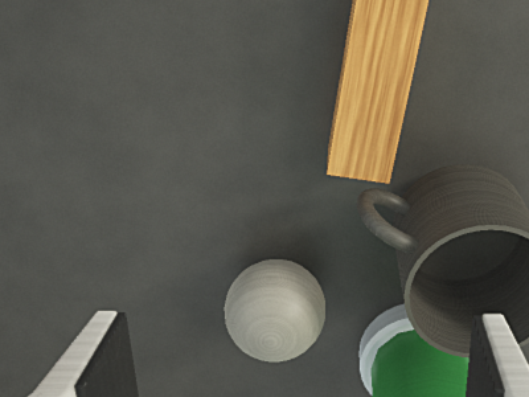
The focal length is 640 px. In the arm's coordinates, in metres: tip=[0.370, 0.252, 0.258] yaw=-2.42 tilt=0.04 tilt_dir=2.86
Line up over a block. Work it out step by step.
Block: pixel (376, 76)
Spot straight below the gripper: (325, 38)
Error right in the image ≈ 0.028 m
Error up in the image ≈ -0.013 m
Image right, in the arm's axes = (cos(yaw), sin(yaw)) = (cos(-2.42), sin(-2.42)) = (-0.751, -0.661)
Image up, in the arm's axes = (-sin(yaw), cos(yaw)) = (0.661, -0.751)
Move = error right · image right + error up · image up = 0.028 · (-0.751, -0.661) + (-0.013) · (0.661, -0.751) = (-0.030, -0.009) m
Target = tip + move = (0.370, 0.252) + (-0.030, -0.009) = (0.340, 0.243) m
Distance to move = √((-0.030)² + (-0.009)²) = 0.031 m
Lined up before the move (within 0.02 m)? 0.031 ≥ 0.02, so no
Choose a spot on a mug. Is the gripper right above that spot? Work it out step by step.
Mug: pixel (468, 258)
Spot straight below the gripper: (325, 38)
Error right in the image ≈ 0.098 m
Error up in the image ≈ -0.152 m
Image right, in the arm's axes = (cos(yaw), sin(yaw)) = (cos(-2.42), sin(-2.42)) = (-0.751, -0.661)
Image up, in the arm's axes = (-sin(yaw), cos(yaw)) = (0.661, -0.751)
Move = error right · image right + error up · image up = 0.098 · (-0.751, -0.661) + (-0.152) · (0.661, -0.751) = (-0.174, 0.049) m
Target = tip + move = (0.370, 0.252) + (-0.174, 0.049) = (0.196, 0.301) m
Distance to move = √((-0.174)² + 0.049²) = 0.181 m
Lined up (within 0.02 m)? 0.181 ≥ 0.02, so no
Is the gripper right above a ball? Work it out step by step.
Ball: pixel (275, 310)
Spot straight below the gripper: (325, 38)
Error right in the image ≈ -0.032 m
Error up in the image ≈ -0.153 m
Image right, in the arm's axes = (cos(yaw), sin(yaw)) = (cos(-2.42), sin(-2.42)) = (-0.751, -0.661)
Image up, in the arm's axes = (-sin(yaw), cos(yaw)) = (0.661, -0.751)
Move = error right · image right + error up · image up = -0.032 · (-0.751, -0.661) + (-0.153) · (0.661, -0.751) = (-0.077, 0.136) m
Target = tip + move = (0.370, 0.252) + (-0.077, 0.136) = (0.293, 0.388) m
Distance to move = √((-0.077)² + 0.136²) = 0.156 m
Lined up (within 0.02 m)? 0.156 ≥ 0.02, so no
